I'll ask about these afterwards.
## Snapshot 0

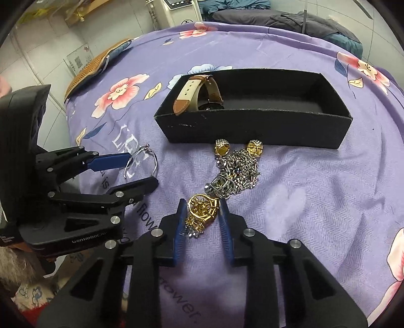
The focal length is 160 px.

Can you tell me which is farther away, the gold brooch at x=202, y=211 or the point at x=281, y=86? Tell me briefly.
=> Looks like the point at x=281, y=86.
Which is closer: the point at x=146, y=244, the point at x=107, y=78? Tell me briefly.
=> The point at x=146, y=244, I think.
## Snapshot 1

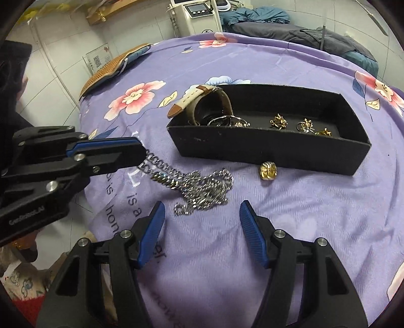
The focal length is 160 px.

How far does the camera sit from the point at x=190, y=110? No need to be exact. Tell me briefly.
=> It's 15 cm away.
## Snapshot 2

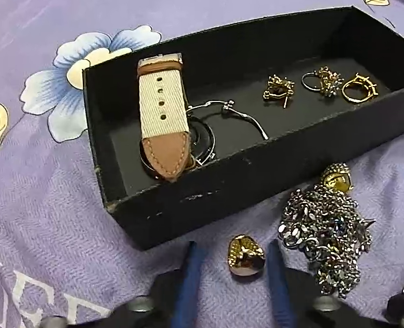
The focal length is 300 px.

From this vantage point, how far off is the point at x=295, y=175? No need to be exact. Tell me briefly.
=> I'd estimate 13 cm.
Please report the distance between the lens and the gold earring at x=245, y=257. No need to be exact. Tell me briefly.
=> That's 12 cm.
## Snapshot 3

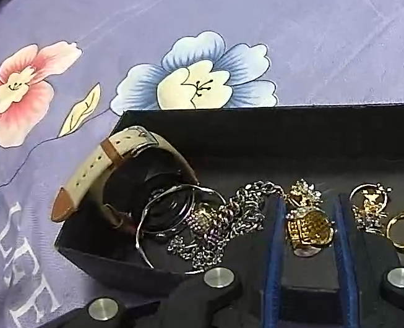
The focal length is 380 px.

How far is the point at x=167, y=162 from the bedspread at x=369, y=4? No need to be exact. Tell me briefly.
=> 21 cm or so.
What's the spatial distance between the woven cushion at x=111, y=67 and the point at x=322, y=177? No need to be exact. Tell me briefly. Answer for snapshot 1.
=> Best guess: 63 cm.
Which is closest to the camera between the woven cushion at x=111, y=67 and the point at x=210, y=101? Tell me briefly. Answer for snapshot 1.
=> The point at x=210, y=101 is closer.
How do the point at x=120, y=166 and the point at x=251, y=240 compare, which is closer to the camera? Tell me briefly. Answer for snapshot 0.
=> That's the point at x=251, y=240.
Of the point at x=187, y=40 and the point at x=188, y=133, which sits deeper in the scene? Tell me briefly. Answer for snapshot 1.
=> Probably the point at x=187, y=40.
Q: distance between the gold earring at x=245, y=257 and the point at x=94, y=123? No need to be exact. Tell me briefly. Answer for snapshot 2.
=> ~9 cm
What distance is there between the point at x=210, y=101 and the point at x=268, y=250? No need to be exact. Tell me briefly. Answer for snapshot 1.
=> approx 19 cm
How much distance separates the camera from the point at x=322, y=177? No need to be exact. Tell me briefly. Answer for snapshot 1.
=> 11 cm.
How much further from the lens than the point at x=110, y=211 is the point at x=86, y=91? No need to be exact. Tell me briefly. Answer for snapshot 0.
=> Depth difference is 31 cm.
